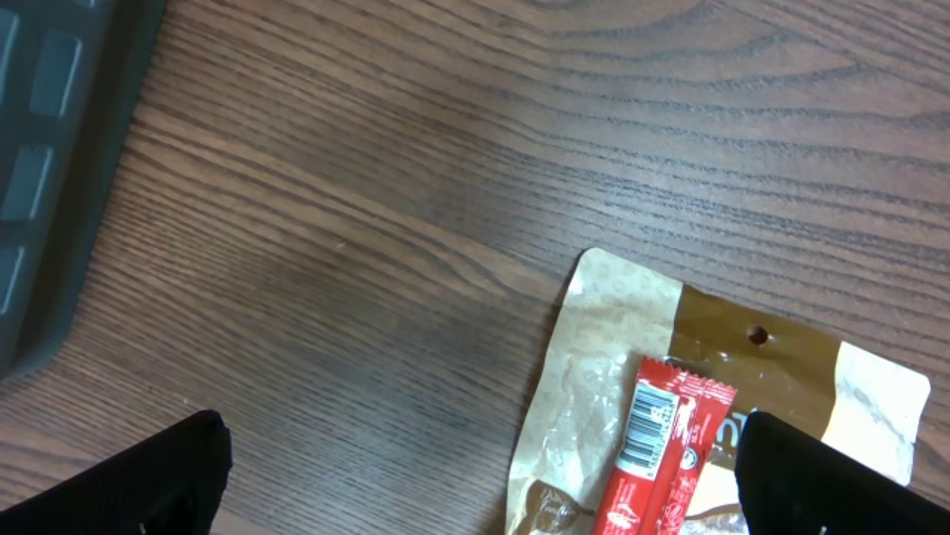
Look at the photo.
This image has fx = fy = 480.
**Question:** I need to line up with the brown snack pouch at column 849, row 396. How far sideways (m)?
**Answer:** Right by 0.149 m

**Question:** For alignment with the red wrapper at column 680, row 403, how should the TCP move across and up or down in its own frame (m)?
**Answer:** Right by 0.073 m, then down by 0.046 m

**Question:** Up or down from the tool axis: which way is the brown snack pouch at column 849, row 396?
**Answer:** Down

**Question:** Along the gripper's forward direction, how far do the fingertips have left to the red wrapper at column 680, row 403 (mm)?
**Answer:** Approximately 62 mm

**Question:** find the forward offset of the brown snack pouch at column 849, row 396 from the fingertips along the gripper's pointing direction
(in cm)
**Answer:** Approximately 7.8 cm

